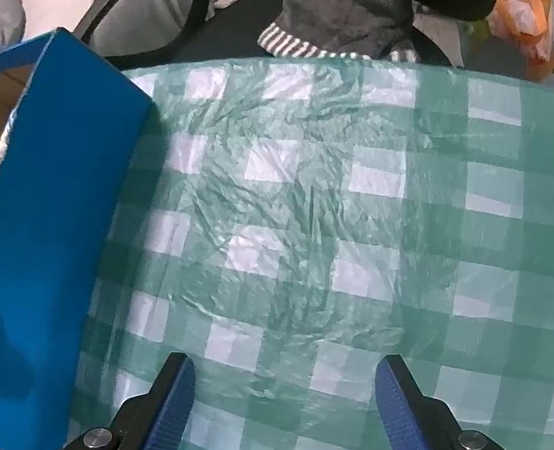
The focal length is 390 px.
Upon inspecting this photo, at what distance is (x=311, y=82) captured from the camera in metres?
0.259

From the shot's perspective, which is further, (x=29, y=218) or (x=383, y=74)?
(x=383, y=74)

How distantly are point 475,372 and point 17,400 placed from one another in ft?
0.959

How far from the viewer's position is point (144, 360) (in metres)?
0.249

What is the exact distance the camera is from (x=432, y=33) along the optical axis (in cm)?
82.4

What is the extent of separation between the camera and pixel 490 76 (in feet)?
0.718

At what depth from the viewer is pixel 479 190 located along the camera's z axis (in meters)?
0.206

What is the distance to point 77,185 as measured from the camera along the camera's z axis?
250 millimetres

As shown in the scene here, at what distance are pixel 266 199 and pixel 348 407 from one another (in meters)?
0.134

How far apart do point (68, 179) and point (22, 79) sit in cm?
14.0

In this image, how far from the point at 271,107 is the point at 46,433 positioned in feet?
0.978

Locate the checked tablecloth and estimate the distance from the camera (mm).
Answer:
(427,236), 210 mm

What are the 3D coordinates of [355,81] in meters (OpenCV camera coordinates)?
(0.052, -0.098, 0.248)

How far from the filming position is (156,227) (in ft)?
0.889

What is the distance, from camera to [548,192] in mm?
190

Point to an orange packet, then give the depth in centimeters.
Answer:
(523, 13), 56.8 centimeters

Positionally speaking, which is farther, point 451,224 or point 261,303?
point 261,303

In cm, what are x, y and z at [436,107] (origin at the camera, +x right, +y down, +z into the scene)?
(9.9, -7.6, 22.6)

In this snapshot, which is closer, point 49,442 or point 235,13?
point 49,442
